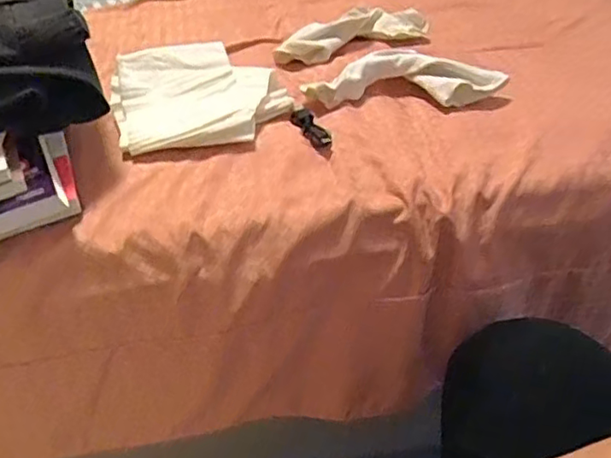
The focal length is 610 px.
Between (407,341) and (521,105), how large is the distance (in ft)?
0.819

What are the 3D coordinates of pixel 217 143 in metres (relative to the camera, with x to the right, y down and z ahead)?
(-0.076, -0.074, 0.526)

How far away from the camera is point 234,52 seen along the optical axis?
2.443ft

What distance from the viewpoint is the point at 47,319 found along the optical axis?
1.622 feet

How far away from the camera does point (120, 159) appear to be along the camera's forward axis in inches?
20.50

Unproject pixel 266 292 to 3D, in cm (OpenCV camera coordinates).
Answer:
(-3.3, 5.4, 51.6)

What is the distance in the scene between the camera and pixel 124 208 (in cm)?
49.3

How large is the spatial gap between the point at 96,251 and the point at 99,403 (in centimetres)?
15.5

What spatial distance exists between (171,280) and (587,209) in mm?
362

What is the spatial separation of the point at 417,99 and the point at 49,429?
1.521 ft

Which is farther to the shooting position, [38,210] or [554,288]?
[554,288]

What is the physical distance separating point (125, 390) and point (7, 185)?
0.208 m

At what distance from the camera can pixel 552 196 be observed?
1.721ft

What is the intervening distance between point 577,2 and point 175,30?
50.9cm

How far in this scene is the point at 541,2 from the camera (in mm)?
807

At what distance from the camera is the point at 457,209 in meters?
0.519

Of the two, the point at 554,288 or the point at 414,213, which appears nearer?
the point at 414,213

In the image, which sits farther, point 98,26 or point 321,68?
point 98,26

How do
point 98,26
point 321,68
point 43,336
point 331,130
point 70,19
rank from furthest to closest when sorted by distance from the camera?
point 98,26
point 321,68
point 331,130
point 43,336
point 70,19

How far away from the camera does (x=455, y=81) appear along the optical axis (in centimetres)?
57.6

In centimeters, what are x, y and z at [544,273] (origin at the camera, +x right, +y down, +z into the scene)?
(22.2, 4.2, 57.2)

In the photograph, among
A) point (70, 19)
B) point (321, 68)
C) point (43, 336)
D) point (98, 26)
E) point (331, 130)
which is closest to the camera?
point (70, 19)

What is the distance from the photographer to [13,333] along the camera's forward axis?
0.493 meters
